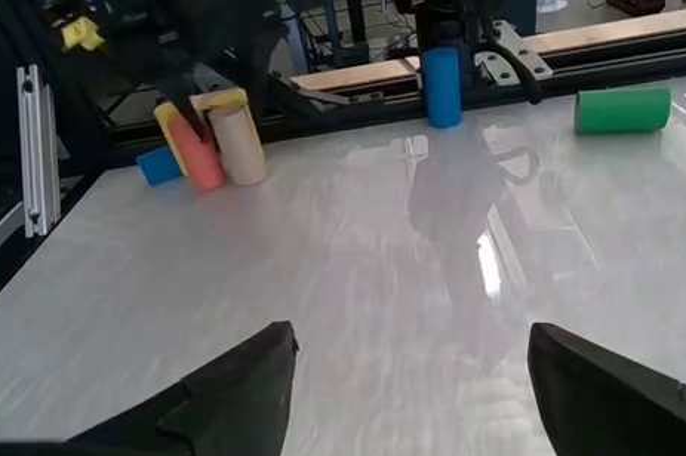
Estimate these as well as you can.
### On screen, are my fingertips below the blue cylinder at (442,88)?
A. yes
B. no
A.

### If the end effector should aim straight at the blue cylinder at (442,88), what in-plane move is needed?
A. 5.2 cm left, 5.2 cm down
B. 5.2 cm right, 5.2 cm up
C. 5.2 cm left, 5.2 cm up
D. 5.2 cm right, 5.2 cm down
B.

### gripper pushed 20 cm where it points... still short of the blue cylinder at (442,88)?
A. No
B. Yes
B.

